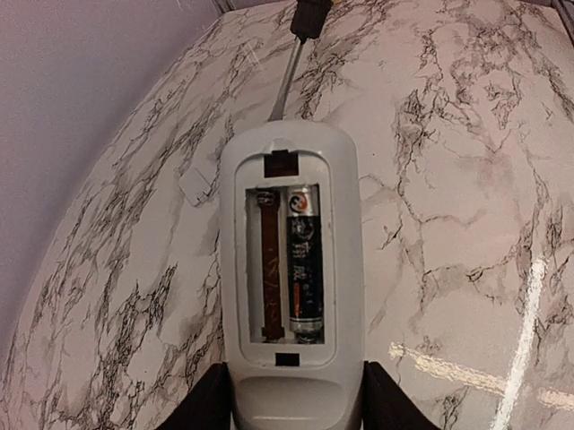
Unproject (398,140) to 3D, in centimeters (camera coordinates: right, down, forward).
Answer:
(9.8, -7.5, 26.1)

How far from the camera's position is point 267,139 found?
9.0 cm

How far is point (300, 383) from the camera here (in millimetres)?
78

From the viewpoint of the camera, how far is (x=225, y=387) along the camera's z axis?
0.277ft

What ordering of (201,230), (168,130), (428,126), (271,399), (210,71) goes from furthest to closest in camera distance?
(210,71), (168,130), (201,230), (428,126), (271,399)

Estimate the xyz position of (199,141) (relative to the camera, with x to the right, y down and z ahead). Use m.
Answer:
(-0.118, -0.101, 0.364)

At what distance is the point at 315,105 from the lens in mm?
321

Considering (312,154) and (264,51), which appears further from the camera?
(264,51)

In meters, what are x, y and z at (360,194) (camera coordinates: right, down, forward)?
(0.057, -0.022, 0.249)

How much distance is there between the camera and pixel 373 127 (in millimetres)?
278

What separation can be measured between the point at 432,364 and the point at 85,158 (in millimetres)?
600

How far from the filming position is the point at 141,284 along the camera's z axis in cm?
28.8

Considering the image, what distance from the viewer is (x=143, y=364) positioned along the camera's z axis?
24.3cm

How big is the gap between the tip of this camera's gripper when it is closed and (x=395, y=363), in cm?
11.8

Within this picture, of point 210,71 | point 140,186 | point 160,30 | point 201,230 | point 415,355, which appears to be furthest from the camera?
point 160,30

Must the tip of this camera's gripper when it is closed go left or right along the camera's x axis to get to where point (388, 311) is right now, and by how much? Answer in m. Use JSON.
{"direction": "right", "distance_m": 0.066}

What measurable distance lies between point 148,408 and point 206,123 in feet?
1.12

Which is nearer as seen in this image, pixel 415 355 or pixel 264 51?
pixel 415 355

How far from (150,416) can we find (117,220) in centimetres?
24.8

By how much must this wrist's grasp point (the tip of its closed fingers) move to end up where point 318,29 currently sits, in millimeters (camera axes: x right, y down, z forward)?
(10, -131, 13)

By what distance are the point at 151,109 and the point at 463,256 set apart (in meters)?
0.51

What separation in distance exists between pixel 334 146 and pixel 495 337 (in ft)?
0.58

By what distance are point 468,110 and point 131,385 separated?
1.395 feet

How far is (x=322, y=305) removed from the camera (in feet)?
0.27

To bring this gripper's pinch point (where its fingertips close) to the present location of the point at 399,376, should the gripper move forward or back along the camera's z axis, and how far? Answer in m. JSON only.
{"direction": "forward", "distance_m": 0.082}

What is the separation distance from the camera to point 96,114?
461 millimetres

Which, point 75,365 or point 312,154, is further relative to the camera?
point 75,365
